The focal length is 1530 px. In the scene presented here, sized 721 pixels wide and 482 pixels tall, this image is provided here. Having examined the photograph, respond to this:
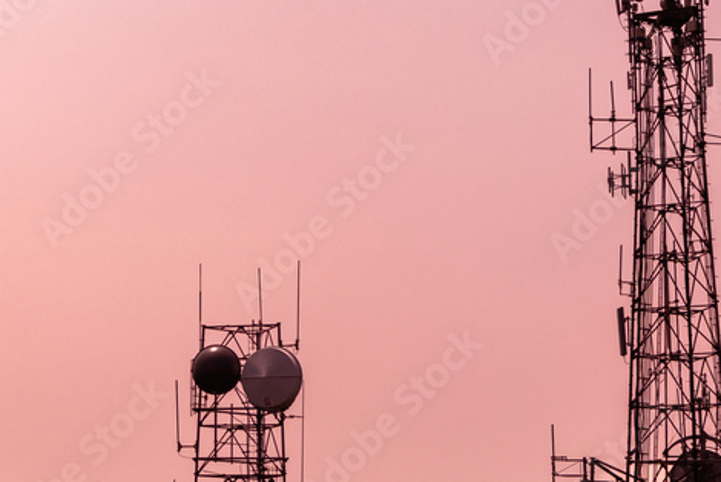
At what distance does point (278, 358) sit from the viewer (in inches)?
2243

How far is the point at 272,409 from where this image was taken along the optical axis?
2235 inches

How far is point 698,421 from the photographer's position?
48.6 m

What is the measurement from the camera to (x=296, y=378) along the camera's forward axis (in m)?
57.0
